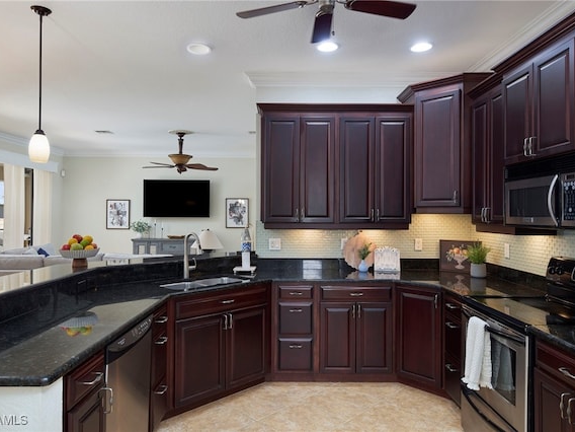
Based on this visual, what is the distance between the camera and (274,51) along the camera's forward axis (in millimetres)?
3354

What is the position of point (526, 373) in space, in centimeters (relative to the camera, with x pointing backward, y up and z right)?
(-202, -78, 118)

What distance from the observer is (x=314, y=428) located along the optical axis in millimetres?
2753

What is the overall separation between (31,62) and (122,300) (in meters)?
2.49

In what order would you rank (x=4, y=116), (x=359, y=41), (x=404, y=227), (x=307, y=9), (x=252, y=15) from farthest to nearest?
(x=4, y=116) > (x=404, y=227) > (x=359, y=41) > (x=307, y=9) > (x=252, y=15)

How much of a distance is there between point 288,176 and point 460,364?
207cm

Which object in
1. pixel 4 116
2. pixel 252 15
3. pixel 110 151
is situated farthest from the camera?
pixel 110 151

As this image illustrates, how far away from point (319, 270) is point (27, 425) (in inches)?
114

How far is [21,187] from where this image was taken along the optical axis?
7202 mm

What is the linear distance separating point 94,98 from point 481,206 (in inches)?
167

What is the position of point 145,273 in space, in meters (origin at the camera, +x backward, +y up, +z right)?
(-3.27, -0.46, -1.16)

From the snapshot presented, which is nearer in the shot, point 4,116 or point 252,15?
point 252,15

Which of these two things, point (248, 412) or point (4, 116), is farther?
point (4, 116)

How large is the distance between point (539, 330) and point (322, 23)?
190 cm

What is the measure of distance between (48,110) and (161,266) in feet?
10.5

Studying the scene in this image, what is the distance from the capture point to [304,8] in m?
2.63

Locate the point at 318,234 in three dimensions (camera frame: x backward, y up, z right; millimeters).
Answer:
(-4095, -189, 311)

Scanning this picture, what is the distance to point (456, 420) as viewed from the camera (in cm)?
290

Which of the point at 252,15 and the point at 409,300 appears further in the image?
the point at 409,300

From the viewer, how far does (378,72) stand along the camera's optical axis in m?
3.90

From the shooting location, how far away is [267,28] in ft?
9.61

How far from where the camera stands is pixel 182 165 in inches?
263

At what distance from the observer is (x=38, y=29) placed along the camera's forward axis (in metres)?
2.94
